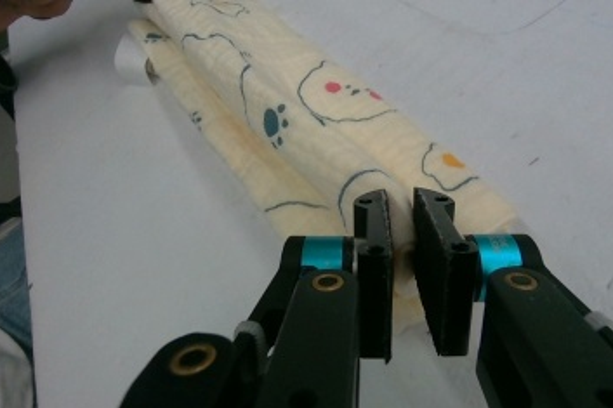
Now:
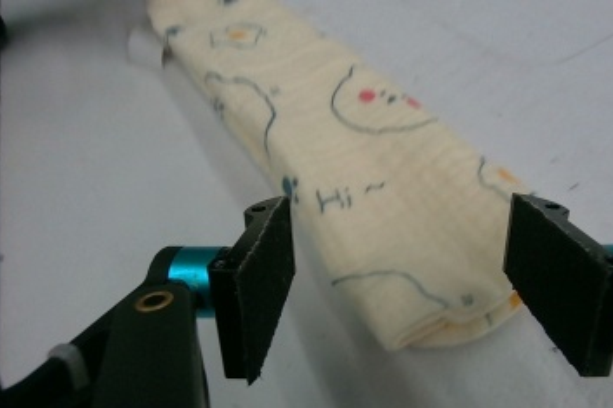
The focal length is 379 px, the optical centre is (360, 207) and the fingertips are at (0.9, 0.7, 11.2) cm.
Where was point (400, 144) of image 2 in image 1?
[356, 133]
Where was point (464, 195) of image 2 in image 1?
[405, 183]
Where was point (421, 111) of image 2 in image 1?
[380, 103]
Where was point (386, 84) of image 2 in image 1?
[350, 79]
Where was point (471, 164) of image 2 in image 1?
[418, 151]
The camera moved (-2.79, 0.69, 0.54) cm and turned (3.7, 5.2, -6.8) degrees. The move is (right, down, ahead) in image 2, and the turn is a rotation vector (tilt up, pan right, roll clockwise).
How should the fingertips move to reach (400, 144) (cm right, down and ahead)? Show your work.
In image 1: (356, 133)
Lens distortion: small
With the camera's turn undone = (356, 133) rotated by (-3.7, -5.2, 6.8) degrees = (329, 156)
Disparity in x = 329 - 400 = -71 px
Pixels from centre = 329 - 360 = -31 px
Depth = (focal length · move right - pixels from centre · move ahead) / disparity = (379 · (-2.79) - (-31) · 0.54) / (-71) = (-1057.41 - (-16.74)) / (-71) = -1040.67 / (-71) = 14.7 cm
Right of the camera = (x - centre x) · depth / focal length = (400 - 360) · 14.7 / 379 = 1.6 cm
Down from the camera = (y - centre y) · depth / focal length = (144 - 207) · 14.7 / 379 = -2.4 cm
Offset = (right, down, depth) - fingertips = (1.6, -2.4, 14.7) - (0.9, 0.7, 11.2) = (0.7, -3.1, 3.5) cm
Would closing now pinch that exact spot? no
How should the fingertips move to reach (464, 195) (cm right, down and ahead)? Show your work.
In image 1: (405, 183)
Lens distortion: small
With the camera's turn undone = (405, 183) rotated by (-3.7, -5.2, 6.8) degrees = (371, 211)
Disparity in x = 371 - 464 = -93 px
Pixels from centre = 371 - 360 = 11 px
Depth = (focal length · move right - pixels from centre · move ahead) / disparity = (379 · (-2.79) - 11 · 0.54) / (-93) = (-1057.41 - 5.94) / (-93) = -1063.35 / (-93) = 11.4 cm
Right of the camera = (x - centre x) · depth / focal length = (464 - 360) · 11.4 / 379 = 3.1 cm
Down from the camera = (y - centre y) · depth / focal length = (195 - 207) · 11.4 / 379 = -0.4 cm
Offset = (right, down, depth) - fingertips = (3.1, -0.4, 11.4) - (0.9, 0.7, 11.2) = (2.2, -1.1, 0.2) cm
Would closing now pinch that exact spot? maybe
